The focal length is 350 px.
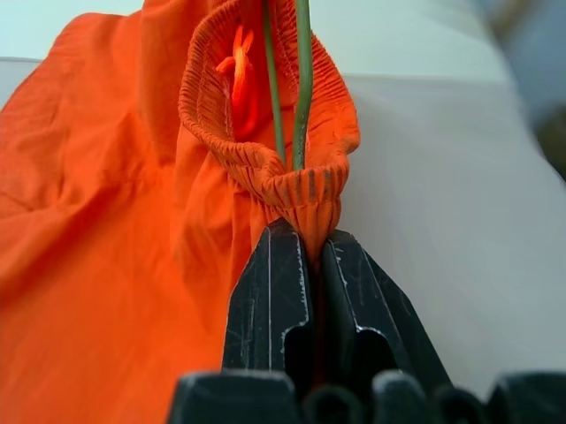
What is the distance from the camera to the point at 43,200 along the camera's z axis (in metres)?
0.244

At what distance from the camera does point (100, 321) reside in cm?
21.3

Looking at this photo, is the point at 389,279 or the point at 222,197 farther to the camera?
the point at 222,197

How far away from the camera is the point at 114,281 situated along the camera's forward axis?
22.5cm

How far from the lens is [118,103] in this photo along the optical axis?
0.297m

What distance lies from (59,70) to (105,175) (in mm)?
145

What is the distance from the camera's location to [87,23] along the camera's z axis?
0.354m

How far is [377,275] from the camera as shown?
7.0 cm

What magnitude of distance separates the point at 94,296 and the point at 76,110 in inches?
6.54

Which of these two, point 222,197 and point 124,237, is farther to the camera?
point 124,237

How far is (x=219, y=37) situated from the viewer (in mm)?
146

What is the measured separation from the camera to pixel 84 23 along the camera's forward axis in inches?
13.99

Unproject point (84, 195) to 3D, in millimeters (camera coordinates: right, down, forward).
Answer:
(-137, -10, 245)

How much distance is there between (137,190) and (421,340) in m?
0.236

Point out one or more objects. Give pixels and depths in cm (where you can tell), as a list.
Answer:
- wire hanger (304, 79)
- gathered elastic waistband (292, 181): 8.0 cm

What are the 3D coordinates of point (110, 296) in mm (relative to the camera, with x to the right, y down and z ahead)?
(-107, 55, 220)

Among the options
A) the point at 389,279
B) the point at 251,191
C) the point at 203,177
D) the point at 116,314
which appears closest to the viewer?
the point at 389,279

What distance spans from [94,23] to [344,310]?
0.408m
